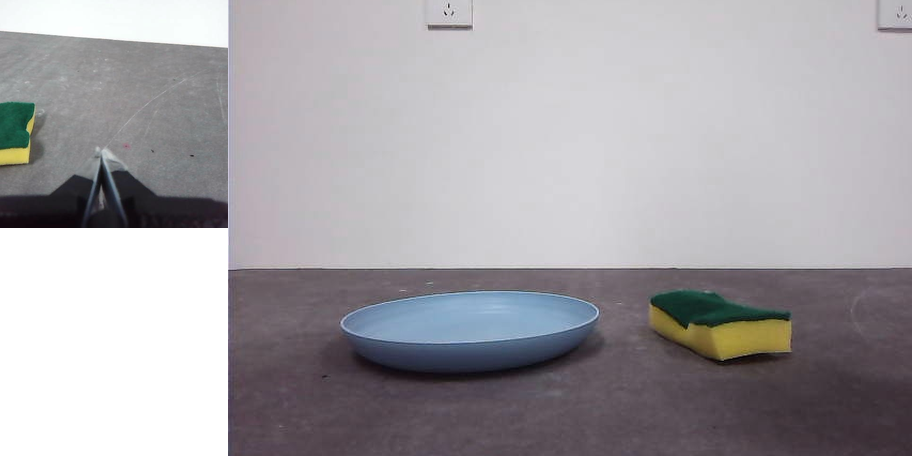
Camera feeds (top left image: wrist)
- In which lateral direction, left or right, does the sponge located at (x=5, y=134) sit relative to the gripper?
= left
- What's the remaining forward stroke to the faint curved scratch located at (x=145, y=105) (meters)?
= 0.262
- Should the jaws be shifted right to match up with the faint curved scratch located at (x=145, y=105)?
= yes
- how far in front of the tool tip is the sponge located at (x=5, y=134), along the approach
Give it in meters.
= 0.124
